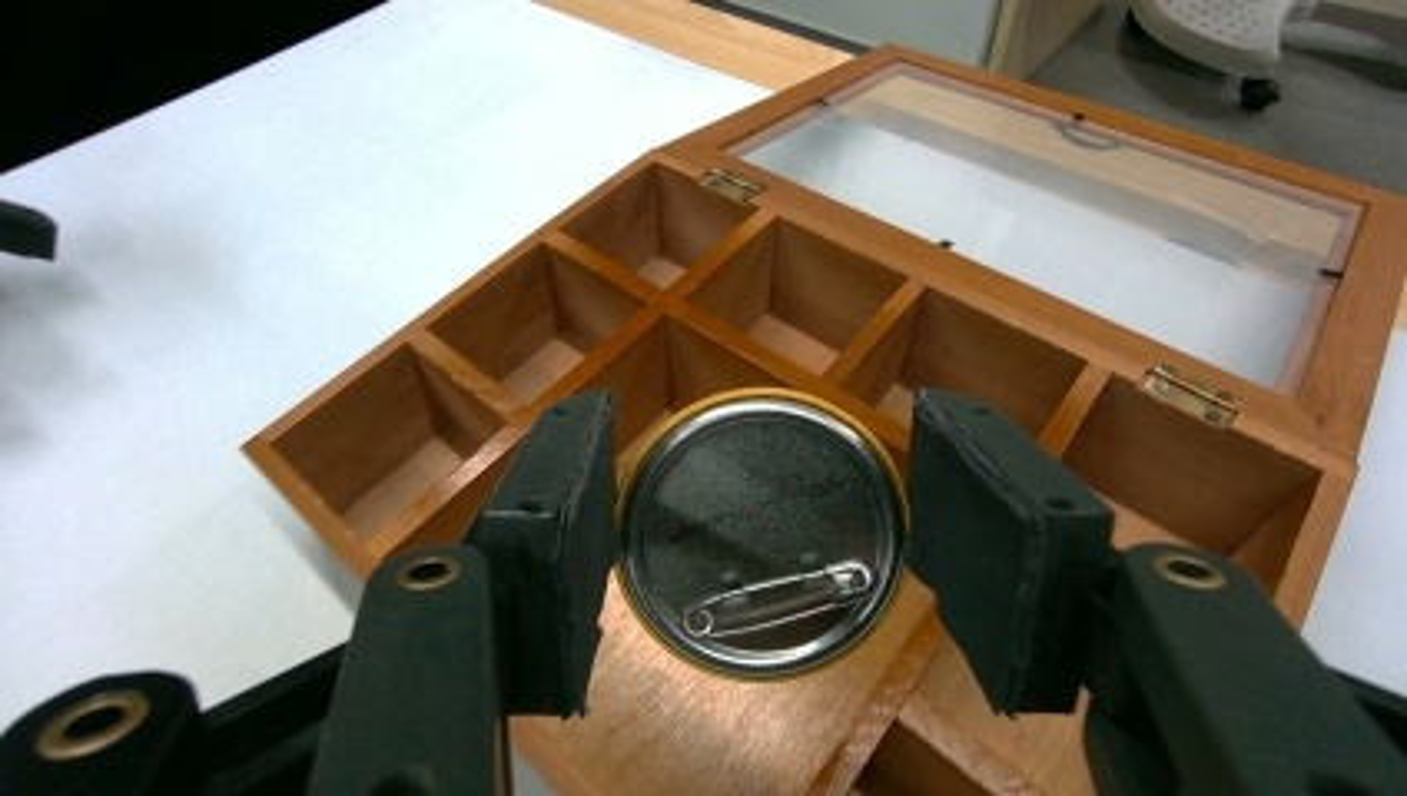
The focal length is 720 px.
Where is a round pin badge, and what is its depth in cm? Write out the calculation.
Location: (764, 532)
Edges: (761, 389), (761, 678)
Span in the image = 678 - 389 = 289 px
Actual span: about 3.7 cm
Distance from the camera = focal length * actual span / span in the image = 720 * 3.7 / 289 = 9.2 cm
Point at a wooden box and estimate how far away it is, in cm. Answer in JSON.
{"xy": [794, 333], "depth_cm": 30.1}
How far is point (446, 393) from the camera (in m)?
0.253
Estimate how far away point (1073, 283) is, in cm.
30.7
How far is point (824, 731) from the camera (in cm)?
20.7
